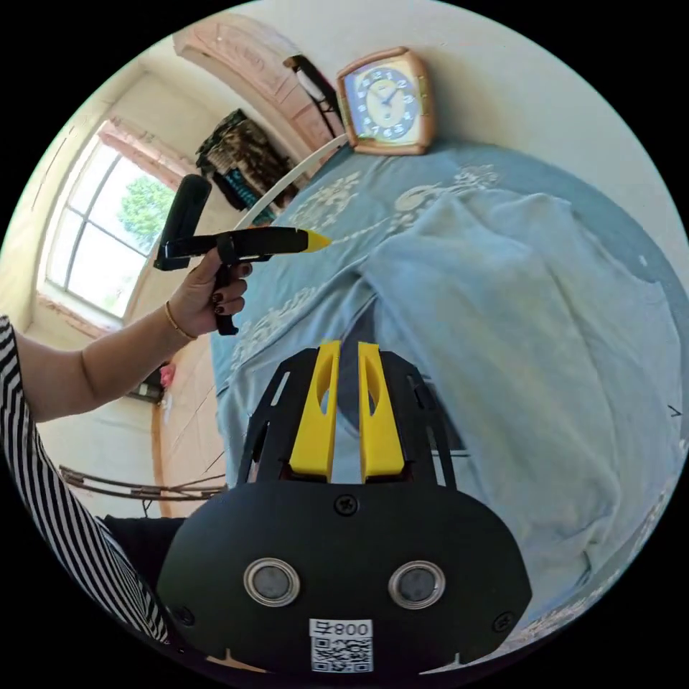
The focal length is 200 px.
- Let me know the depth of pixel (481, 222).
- Roughly 9 inches.
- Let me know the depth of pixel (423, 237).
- Roughly 11 inches.
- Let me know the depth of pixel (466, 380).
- Roughly 8 inches.
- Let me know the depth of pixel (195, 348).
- Roughly 92 inches.
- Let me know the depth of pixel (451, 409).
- Roughly 8 inches.
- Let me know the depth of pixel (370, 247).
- Roughly 14 inches.
